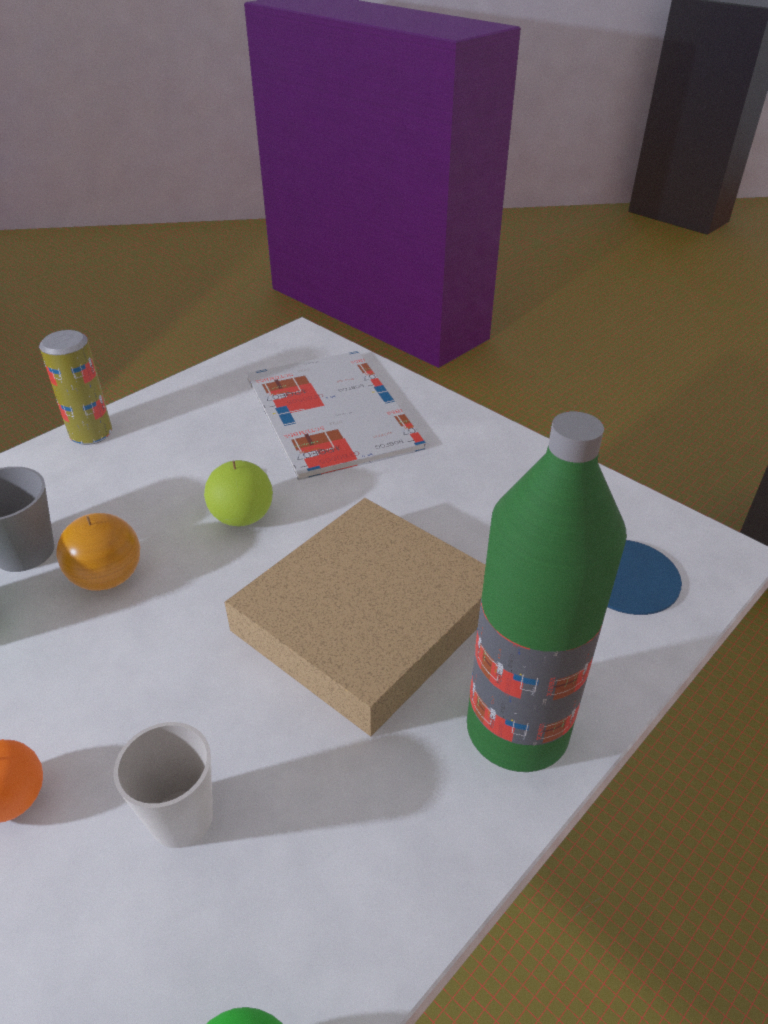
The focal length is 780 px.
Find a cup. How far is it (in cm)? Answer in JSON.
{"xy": [165, 777], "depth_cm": 60.0}
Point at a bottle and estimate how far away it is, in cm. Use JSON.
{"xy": [544, 600], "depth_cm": 49.8}
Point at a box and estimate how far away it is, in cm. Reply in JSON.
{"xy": [362, 611], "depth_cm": 70.6}
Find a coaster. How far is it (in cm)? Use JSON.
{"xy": [644, 581], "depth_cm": 78.7}
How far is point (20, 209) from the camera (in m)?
3.140
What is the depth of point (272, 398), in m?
1.029
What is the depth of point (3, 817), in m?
0.577
